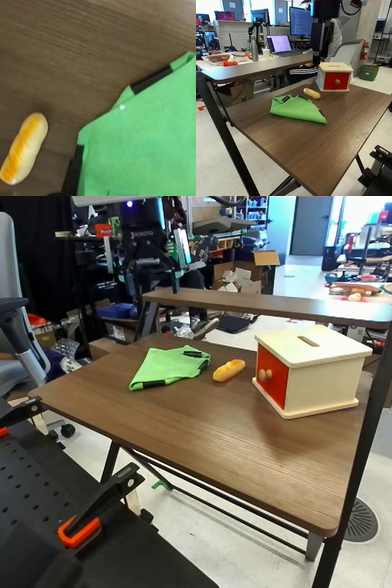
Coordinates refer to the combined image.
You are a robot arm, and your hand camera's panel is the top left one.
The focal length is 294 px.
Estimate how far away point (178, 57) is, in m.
0.339
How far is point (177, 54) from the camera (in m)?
0.338
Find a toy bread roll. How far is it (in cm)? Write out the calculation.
Location: (23, 149)
Edge pixels: (12, 142), (38, 154)
Span in pixels = √((38 − 12)² + (154 − 142)²) = 29 px
Physical span ≈ 3.4 cm
Depth = focal length × physical span / span in pixels = 294 × 3.4 / 29 = 34.5 cm
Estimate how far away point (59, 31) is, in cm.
33.5
